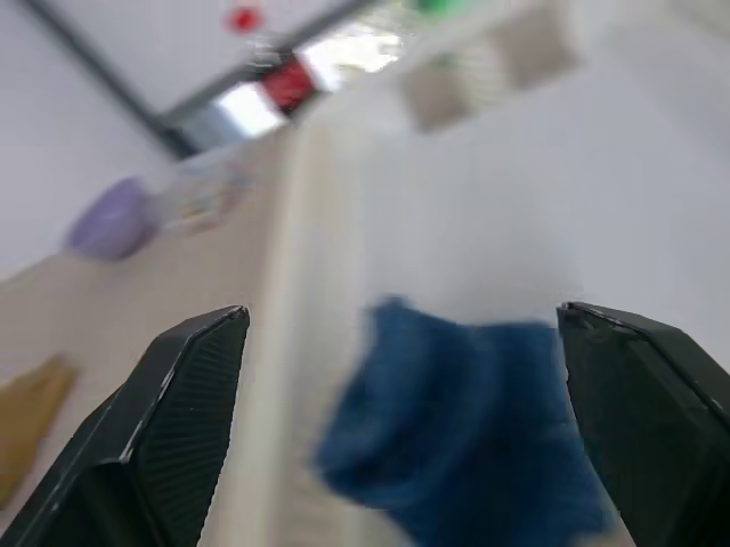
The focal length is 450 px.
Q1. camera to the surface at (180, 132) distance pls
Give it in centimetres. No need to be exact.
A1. 82 centimetres.

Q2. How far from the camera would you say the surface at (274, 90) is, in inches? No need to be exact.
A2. About 18 inches from the camera.

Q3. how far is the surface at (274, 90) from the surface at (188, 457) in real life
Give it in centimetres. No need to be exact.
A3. 46 centimetres

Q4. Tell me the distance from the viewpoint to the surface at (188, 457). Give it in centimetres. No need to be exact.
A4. Somewhere near 7 centimetres.

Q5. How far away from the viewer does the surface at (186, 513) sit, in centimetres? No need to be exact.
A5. 7 centimetres from the camera.

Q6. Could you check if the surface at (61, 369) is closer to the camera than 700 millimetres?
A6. yes

